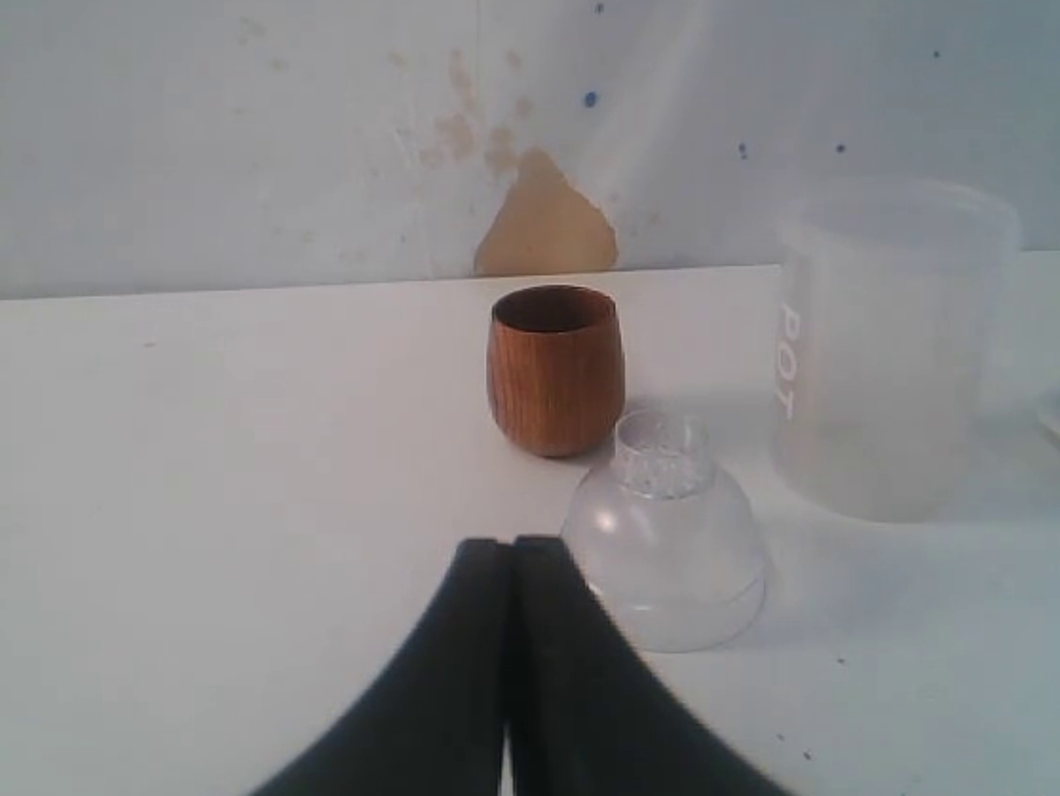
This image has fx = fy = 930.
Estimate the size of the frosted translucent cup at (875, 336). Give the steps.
Physical span ≈ 16.3 cm
Endpoints: (835, 509), (913, 180)
Span in pixels = √((913 - 835)² + (509 - 180)²) = 338 px
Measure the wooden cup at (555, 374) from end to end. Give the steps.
Physical span ≈ 9.6 cm
Endpoints: (555, 285), (555, 456)
Span in pixels = 456 - 285 = 171 px
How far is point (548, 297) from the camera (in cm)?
52.2
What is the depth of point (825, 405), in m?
0.436
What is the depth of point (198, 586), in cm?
42.5
